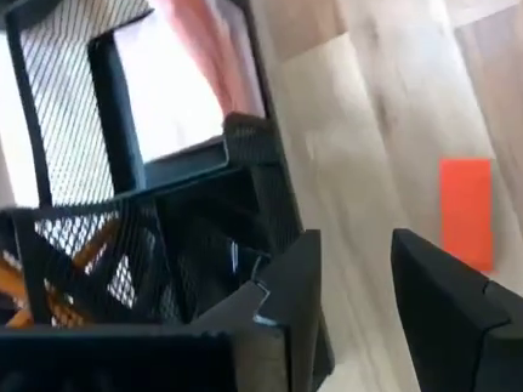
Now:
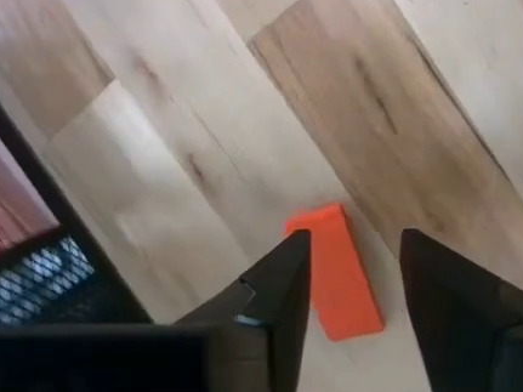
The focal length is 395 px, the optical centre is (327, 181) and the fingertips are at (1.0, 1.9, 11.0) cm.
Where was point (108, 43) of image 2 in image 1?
[351, 6]
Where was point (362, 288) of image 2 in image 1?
[483, 229]
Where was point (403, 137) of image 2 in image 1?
out of view
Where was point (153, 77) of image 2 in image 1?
[375, 37]
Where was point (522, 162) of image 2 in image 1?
out of view
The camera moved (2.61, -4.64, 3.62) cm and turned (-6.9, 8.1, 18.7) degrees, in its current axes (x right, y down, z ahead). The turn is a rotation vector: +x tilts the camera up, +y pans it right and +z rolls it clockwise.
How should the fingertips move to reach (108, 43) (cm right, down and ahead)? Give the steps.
Same point in image 1: (351, 6)
Lens distortion: small
Corrected for the turn = (351, 6) rotated by (6.9, -8.1, -18.7) degrees = (226, -45)
Parallax in x = 226 - 108 = 118 px
Pixels from centre = 226 - 327 = -101 px
Depth = (focal length × move right - pixels from centre × move ahead) / parallax = (395 × 2.61 - (-101) × 3.62) / 118 = (1030.95 - (-365.62)) / 118 = 1396.57 / 118 = 11.8 cm
Right of the camera = (x - centre x) × depth / focal length = (108 - 327) × 11.8 / 395 = -6.5 cm
Down from the camera = (y - centre y) × depth / focal length = (43 - 181) × 11.8 / 395 = -4.1 cm
Offset = (right, down, depth) - fingertips = (-6.5, -4.1, 11.8) - (1.0, 1.9, 11.0) = (-7.5, -6.0, 0.8) cm
Would closing now pinch that exact spot? no
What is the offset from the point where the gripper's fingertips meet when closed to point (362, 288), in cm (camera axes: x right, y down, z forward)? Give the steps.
Same point in image 1: (483, 229)
Lens distortion: small
Corrected for the turn = (483, 229) rotated by (6.9, -8.1, -18.7) degrees = (422, 140)
Parallax in y = 140 - 288 = -148 px
Pixels from centre = 140 - 181 = -41 px
Depth = (focal length × move down - pixels from centre × move ahead) / parallax = (395 × (-4.64) - (-41) × 3.62) / (-148) = (-1832.8 - (-148.42)) / (-148) = -1684.38 / (-148) = 11.4 cm
Right of the camera = (x - centre x) × depth / focal length = (362 - 327) × 11.4 / 395 = 1.0 cm
Down from the camera = (y - centre y) × depth / focal length = (288 - 181) × 11.4 / 395 = 3.1 cm
Offset = (right, down, depth) - fingertips = (1.0, 3.1, 11.4) - (1.0, 1.9, 11.0) = (0.0, 1.2, 0.4) cm
Would closing now pinch that exact spot? maybe
